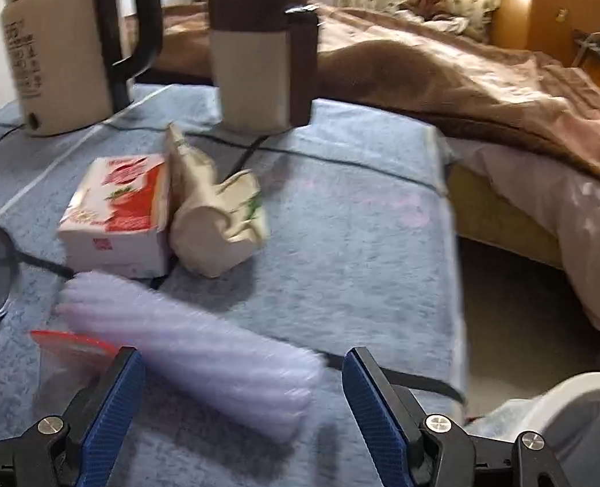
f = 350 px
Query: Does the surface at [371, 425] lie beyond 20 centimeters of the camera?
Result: no
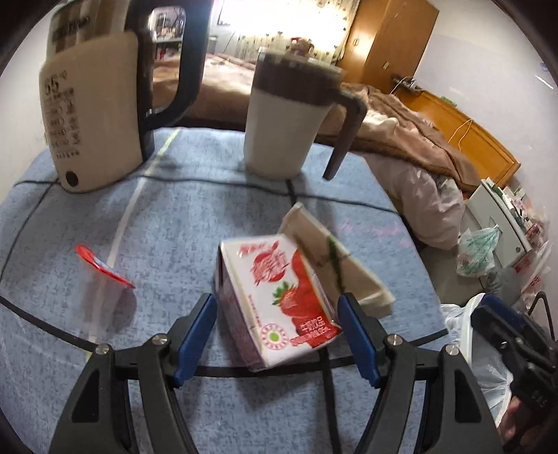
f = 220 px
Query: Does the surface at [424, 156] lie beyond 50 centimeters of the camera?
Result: yes
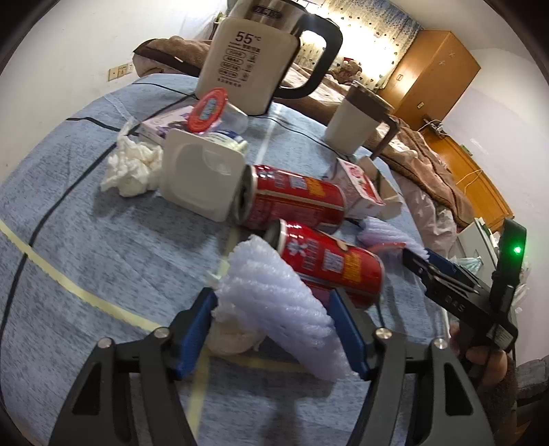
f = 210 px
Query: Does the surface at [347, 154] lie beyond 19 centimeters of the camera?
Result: yes
